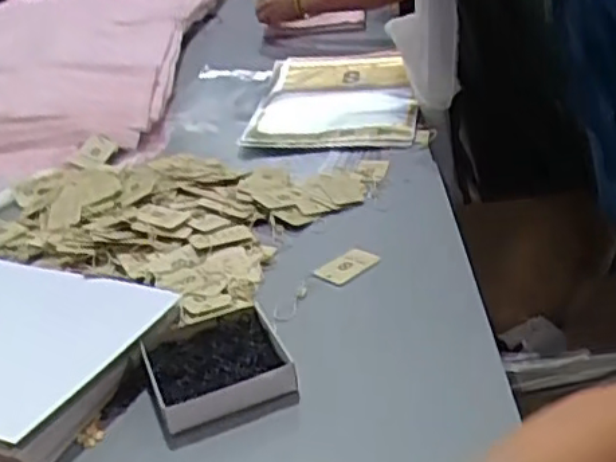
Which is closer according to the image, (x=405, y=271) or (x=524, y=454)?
(x=524, y=454)

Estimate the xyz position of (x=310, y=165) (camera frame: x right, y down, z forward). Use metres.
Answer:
(0.004, -0.084, 0.995)

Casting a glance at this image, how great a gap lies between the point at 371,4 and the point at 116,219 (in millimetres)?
824

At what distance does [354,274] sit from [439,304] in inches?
4.63

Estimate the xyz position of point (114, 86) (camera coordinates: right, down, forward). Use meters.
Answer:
(-0.284, -0.212, 1.149)

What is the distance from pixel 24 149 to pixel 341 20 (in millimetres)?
679

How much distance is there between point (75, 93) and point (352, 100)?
0.404m

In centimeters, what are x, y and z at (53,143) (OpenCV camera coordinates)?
(-36.0, -12.4, 111.0)

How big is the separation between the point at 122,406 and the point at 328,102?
2.183 ft

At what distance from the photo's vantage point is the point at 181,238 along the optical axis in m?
0.820

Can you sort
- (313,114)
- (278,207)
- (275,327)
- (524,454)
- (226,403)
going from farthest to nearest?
(313,114), (278,207), (275,327), (226,403), (524,454)

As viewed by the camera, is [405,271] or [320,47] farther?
[320,47]

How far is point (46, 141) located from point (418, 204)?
0.564 meters

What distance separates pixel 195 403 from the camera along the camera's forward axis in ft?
1.887

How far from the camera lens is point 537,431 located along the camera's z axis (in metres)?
0.322

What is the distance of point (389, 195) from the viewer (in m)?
0.905

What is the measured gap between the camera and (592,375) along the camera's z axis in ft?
2.894

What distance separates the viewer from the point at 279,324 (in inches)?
26.95

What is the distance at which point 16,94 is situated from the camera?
1.148 m

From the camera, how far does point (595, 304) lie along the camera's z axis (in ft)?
3.640

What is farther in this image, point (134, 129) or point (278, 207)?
point (134, 129)

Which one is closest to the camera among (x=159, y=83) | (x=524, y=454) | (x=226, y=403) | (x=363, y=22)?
(x=524, y=454)

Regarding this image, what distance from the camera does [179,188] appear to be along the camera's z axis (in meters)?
0.901
